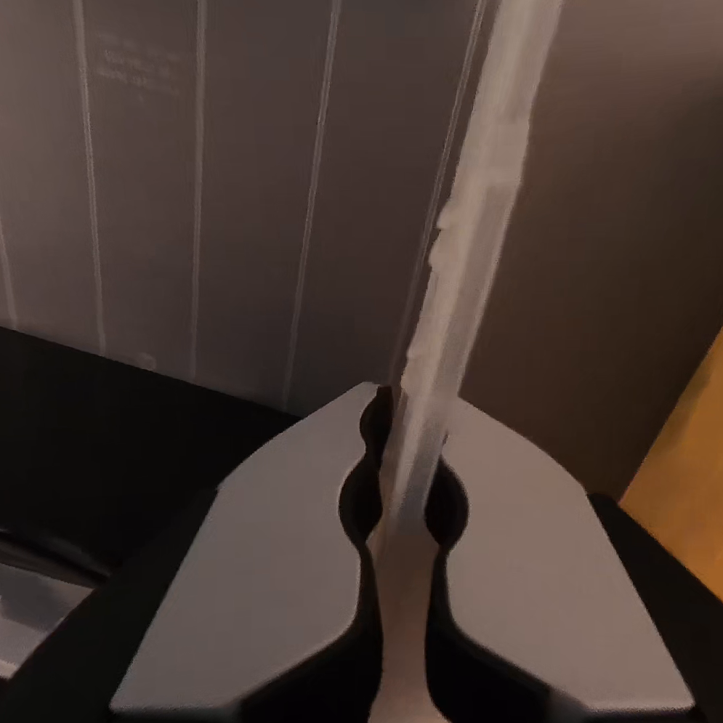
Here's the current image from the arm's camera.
Question: The spot at pixel [555, 180] or the spot at pixel [496, 85]: which one is farther away from the camera? Answer in a sentence.
Answer: The spot at pixel [555, 180] is further away.

Question: What's the 3D distance the spot at pixel [290, 623] to the spot at pixel [565, 12]? Answer in a sentence.
Answer: They're about 14.5 centimeters apart.

Question: How far is the spot at pixel [620, 567] from where the picture was taken? Tell me briefly.
Answer: 7.6 centimeters or so.

Question: Is the distance from the camera to the spot at pixel [297, 687] smaller than the distance from the camera to the spot at pixel [322, 497]? (Y/N)
Answer: Y

Question: Give the 3D distance separating the spot at pixel [297, 687] and the spot at pixel [620, 567]. Tell me briefly.
Answer: Just about 4.6 centimeters.

Question: Give the depth of the spot at pixel [290, 623] relative to the camera. Tell me briefly.
Answer: Estimated at 7.1 centimeters.

Question: Not the pixel distance, the real one: how far is the spot at pixel [496, 85] from the spot at pixel [555, 180]? Tell me briefly.
Answer: Best guess: 8.0 centimeters.

